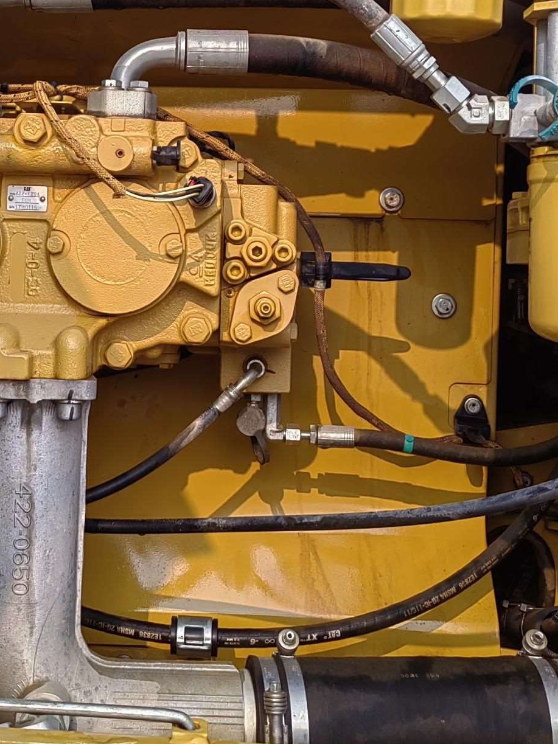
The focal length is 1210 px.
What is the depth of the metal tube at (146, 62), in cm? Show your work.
Edge pixels: (105, 81), (177, 51)
Real size ≈ 7.0 cm
Apparent size = sqrt((177 - 105)^2 + (81 - 51)^2) = 78 px
Distance = focal length * real size / apparent size = 1210 * 7.0 / 78 = 108.6 cm
